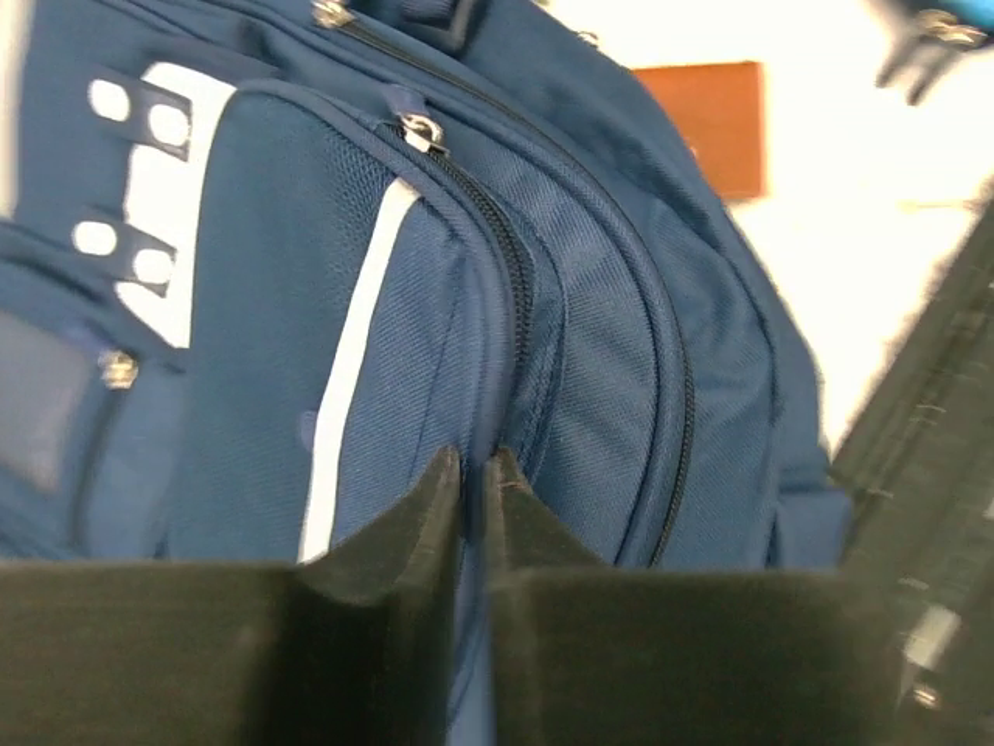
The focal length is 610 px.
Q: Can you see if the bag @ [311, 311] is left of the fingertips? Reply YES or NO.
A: YES.
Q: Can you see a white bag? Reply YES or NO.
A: NO.
